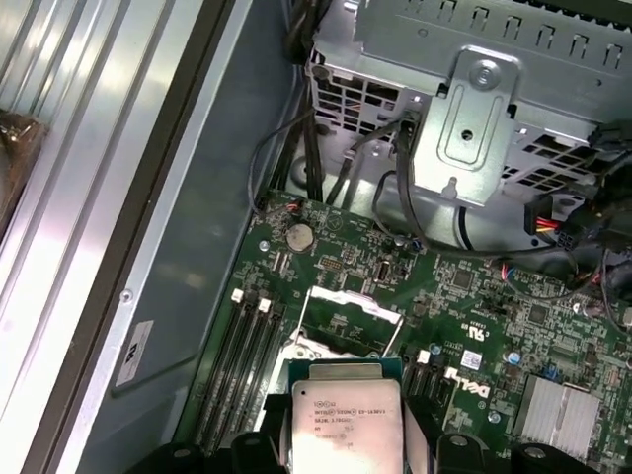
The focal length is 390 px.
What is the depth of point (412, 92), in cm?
22.3
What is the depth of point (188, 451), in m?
0.104
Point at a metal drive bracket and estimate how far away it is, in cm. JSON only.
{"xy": [468, 127], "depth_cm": 21.3}
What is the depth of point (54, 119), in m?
0.339
